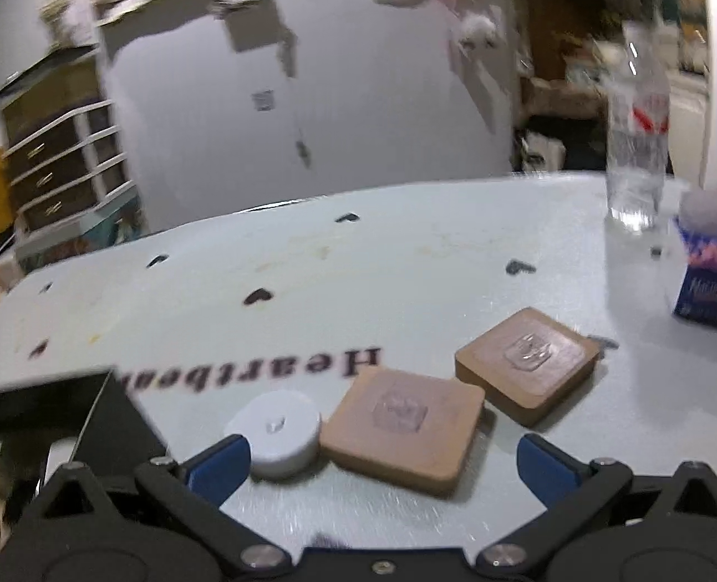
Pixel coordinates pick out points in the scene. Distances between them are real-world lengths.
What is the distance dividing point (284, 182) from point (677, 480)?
119.0 centimetres

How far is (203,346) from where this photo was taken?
0.323 metres

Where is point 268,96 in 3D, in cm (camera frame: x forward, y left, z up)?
(103.8, 25.3, 54.1)

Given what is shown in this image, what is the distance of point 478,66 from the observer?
0.963m

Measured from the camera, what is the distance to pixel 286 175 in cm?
115.3

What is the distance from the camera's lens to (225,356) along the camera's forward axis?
0.308 m

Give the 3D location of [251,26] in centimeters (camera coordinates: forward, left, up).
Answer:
(92.4, 29.7, 72.1)

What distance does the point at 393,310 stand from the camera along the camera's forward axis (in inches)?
12.68

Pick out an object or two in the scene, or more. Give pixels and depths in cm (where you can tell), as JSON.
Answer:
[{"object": "water bottle", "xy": [636, 139]}, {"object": "white round puck", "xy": [276, 439], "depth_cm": 20.9}, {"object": "tan square block", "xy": [406, 428], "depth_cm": 20.3}]

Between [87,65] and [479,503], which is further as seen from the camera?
[87,65]

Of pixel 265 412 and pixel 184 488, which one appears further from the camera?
pixel 265 412

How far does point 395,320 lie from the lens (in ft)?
1.017

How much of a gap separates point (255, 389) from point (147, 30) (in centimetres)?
118.4

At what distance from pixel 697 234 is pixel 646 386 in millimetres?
139

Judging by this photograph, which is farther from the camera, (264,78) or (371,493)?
(264,78)

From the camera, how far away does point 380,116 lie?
3.466ft

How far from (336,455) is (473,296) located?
0.580 ft

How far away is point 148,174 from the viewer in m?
1.148
